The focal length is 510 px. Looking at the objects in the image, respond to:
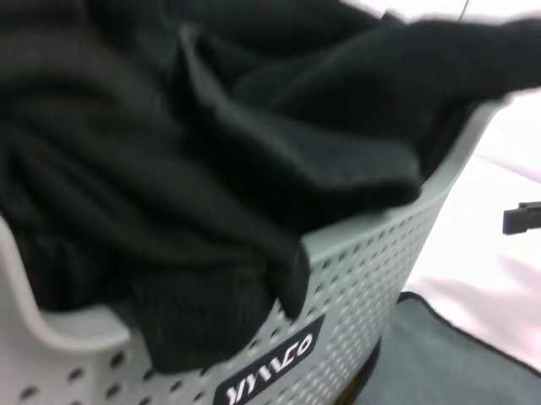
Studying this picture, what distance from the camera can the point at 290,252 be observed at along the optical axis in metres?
0.121

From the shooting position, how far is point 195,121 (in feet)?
0.381

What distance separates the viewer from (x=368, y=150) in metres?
0.155

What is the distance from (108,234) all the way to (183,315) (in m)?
0.022

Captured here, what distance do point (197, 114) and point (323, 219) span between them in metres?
0.060

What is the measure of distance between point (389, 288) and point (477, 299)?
221 mm

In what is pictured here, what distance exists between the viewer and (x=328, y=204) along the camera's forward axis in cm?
13.9

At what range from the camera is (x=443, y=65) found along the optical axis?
0.202 metres

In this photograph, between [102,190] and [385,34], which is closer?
[102,190]

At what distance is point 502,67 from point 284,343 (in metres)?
0.138

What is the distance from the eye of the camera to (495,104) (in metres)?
0.226

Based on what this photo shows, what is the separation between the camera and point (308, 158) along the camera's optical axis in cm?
13.3

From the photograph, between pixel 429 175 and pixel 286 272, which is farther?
pixel 429 175

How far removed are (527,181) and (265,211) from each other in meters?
0.799

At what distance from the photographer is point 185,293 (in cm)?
10.2

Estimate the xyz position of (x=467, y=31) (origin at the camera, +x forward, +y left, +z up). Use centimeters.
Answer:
(20.3, -7.9, 6.8)

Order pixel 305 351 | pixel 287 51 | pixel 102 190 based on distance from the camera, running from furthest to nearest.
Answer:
pixel 287 51 > pixel 305 351 > pixel 102 190

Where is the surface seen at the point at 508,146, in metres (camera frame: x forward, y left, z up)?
(0.837, -0.392, 0.094)

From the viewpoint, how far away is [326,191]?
13.1 cm

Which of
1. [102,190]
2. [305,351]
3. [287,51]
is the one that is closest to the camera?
[102,190]

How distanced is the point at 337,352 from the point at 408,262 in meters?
0.066

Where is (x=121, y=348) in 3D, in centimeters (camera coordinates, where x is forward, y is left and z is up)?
(11.2, 3.1, -3.1)
